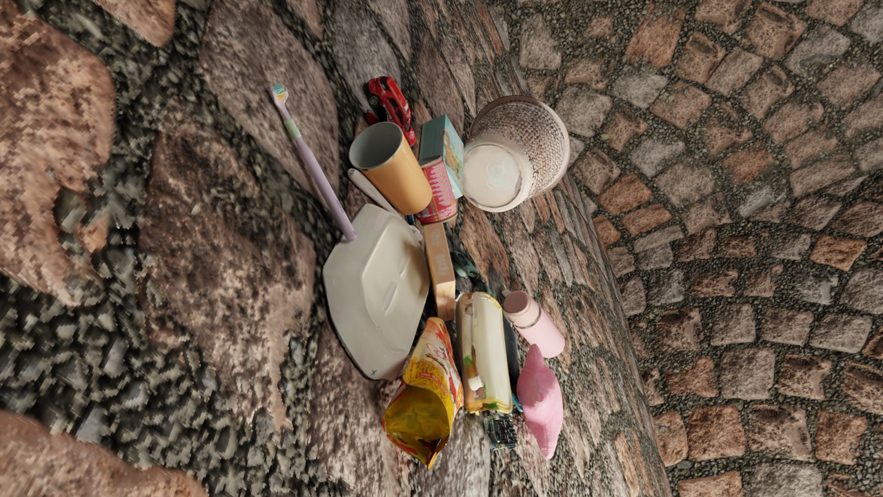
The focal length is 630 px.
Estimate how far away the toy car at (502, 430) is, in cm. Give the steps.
Edge pixels: (498, 415), (498, 448)
Actual span ~ 4.9 cm
Apparent span = 448 - 415 = 33 px
Depth = focal length * actual span / apparent span = 630 * 4.9 / 33 = 93.5 cm
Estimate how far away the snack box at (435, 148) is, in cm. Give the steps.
Edge pixels: (444, 115), (457, 198)
Actual span ~ 14.9 cm
Apparent span = sqrt((457 - 444)**2 + (198 - 115)**2) = 84 px
Depth = focal length * actual span / apparent span = 630 * 14.9 / 84 = 111.8 cm
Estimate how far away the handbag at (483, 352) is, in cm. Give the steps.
Edge pixels: (476, 291), (489, 409)
Actual span ~ 16.2 cm
Apparent span = sqrt((489 - 476)**2 + (409 - 291)**2) = 119 px
Depth = focal length * actual span / apparent span = 630 * 16.2 / 119 = 85.8 cm
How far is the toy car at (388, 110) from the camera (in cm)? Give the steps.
Edge pixels: (395, 81), (409, 144)
Actual span ~ 10.1 cm
Apparent span = sqrt((409 - 395)**2 + (144 - 81)**2) = 65 px
Depth = focal length * actual span / apparent span = 630 * 10.1 / 65 = 97.9 cm
